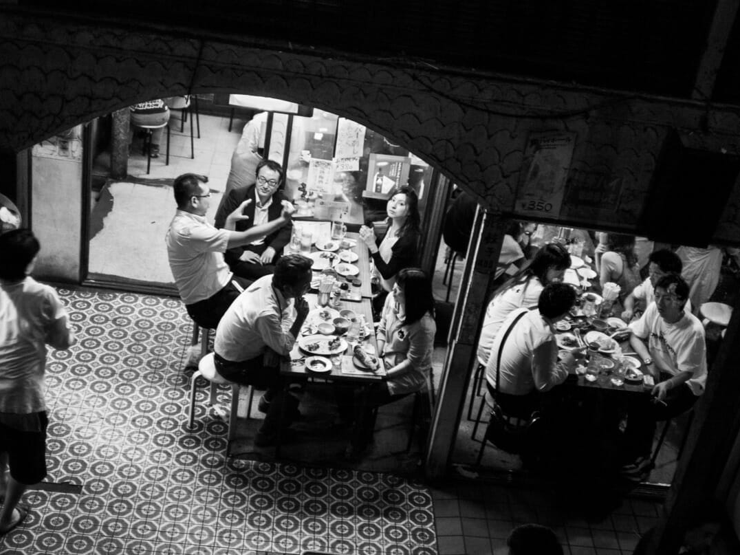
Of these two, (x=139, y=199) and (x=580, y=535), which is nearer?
(x=580, y=535)

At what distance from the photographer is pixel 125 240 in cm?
1098

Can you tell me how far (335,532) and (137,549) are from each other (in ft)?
5.40

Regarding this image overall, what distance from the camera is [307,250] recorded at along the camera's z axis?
938 centimetres

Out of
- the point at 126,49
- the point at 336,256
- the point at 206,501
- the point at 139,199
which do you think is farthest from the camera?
the point at 139,199

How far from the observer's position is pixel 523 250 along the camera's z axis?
1003 centimetres

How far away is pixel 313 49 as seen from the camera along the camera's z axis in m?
6.25

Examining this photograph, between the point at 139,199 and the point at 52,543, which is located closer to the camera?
the point at 52,543

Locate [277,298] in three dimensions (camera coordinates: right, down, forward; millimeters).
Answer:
(-814, 188, 7368)

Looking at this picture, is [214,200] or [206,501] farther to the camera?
[214,200]

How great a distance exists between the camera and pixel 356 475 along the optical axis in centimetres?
791

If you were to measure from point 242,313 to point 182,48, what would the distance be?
2.35 metres

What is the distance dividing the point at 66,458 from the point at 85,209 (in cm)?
308

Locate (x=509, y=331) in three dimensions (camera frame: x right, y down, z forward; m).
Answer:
(1.27, 0.49, 7.59)

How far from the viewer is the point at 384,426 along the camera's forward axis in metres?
8.63

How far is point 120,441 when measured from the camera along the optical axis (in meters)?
7.86

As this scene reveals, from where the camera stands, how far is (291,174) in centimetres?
1042

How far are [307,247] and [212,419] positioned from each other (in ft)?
7.23

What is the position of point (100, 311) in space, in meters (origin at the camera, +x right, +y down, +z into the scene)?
(-3.07, 0.39, 9.58)

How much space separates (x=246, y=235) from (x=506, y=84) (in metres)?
3.07

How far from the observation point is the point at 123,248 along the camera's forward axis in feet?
35.4

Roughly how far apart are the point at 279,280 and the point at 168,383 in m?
2.25

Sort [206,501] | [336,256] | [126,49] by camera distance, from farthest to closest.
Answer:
1. [336,256]
2. [206,501]
3. [126,49]
